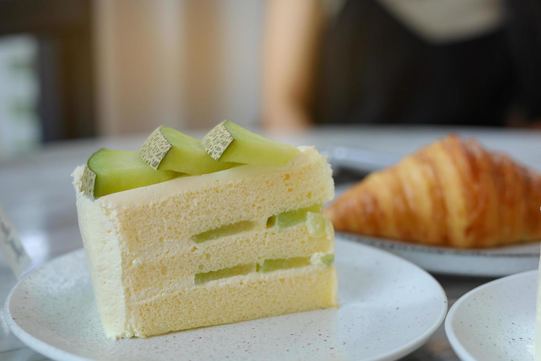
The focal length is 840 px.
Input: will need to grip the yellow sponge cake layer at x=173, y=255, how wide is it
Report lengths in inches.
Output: 2.7 in
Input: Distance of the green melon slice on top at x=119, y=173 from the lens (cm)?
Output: 35.9 cm
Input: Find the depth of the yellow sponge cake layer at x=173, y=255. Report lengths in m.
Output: 0.376 m
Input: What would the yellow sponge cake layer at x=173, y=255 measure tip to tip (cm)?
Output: 11.0 cm
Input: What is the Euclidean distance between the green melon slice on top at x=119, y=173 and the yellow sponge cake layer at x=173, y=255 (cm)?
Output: 4.5 cm
